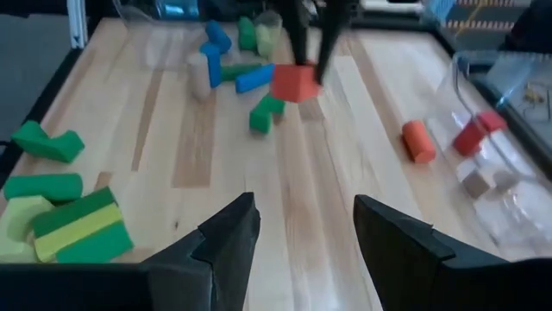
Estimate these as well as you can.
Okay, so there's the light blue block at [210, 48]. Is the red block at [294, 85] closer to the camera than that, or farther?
Closer
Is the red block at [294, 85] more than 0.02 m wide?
Yes
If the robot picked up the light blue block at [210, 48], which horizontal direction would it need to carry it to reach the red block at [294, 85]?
Right
